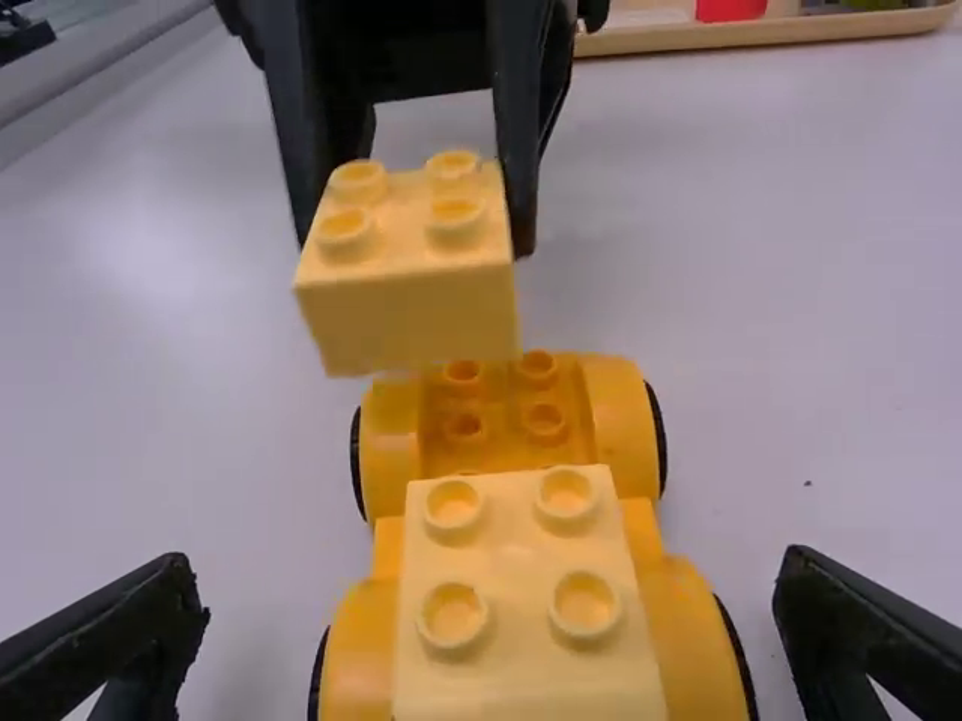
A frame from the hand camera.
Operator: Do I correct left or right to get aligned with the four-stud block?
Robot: Left
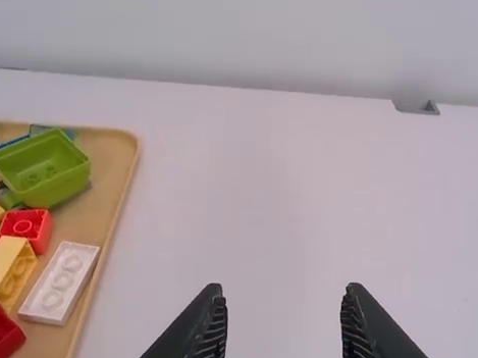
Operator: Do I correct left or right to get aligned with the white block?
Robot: Left
